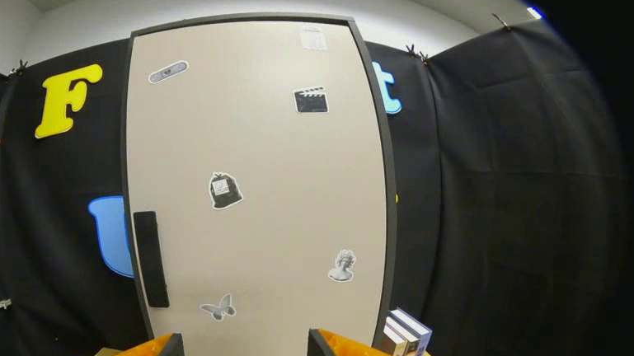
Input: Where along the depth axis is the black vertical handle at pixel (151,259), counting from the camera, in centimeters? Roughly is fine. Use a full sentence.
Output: The camera sees the black vertical handle at pixel (151,259) at a depth of 29 centimeters.
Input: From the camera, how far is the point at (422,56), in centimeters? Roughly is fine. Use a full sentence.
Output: The distance between the lens and the point at (422,56) is 119 centimeters.
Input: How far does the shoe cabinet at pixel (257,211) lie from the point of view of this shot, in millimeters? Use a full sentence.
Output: The range from the camera to the shoe cabinet at pixel (257,211) is 338 millimeters.
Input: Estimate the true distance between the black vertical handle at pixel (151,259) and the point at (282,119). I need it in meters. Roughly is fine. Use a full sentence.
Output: In the real scene, the black vertical handle at pixel (151,259) and the point at (282,119) are separated by 0.28 meters, point to point.
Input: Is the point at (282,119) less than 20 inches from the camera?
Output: Yes
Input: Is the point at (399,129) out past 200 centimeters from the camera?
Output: No
